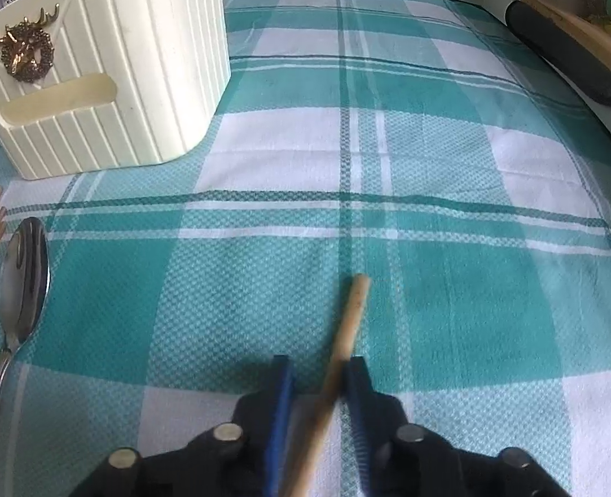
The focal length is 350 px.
Say which is nearer to the lens: the spot at pixel (398,181) or the spot at pixel (478,77).
Answer: the spot at pixel (398,181)
Report the depth value at the spot at pixel (469,427). I need it in centimeters.
Answer: 10.7 centimetres
I need to know which is nearer the camera, the spot at pixel (192,326) or the spot at pixel (255,244).
Answer: the spot at pixel (192,326)
Checking: how far is the spot at pixel (67,241) from my camera right now, in centimeters?
Answer: 15.8 centimetres
